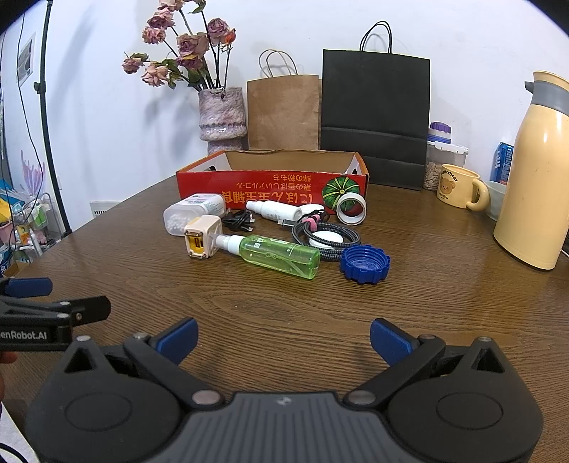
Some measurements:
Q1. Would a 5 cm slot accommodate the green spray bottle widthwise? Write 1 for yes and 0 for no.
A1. 1

